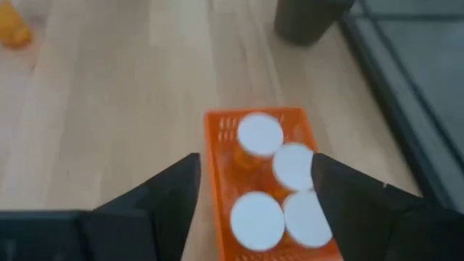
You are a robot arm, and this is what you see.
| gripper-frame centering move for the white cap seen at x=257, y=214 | right by 1.0 cm, down by 7.4 cm |
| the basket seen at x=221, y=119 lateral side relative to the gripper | left |
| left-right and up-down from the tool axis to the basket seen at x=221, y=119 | left by 2.2 cm, down by 2.3 cm |
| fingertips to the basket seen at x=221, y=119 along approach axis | 14.5 cm |
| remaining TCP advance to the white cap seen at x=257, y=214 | 5.8 cm |
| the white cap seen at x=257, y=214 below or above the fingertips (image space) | below |
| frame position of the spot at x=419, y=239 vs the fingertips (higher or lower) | lower |
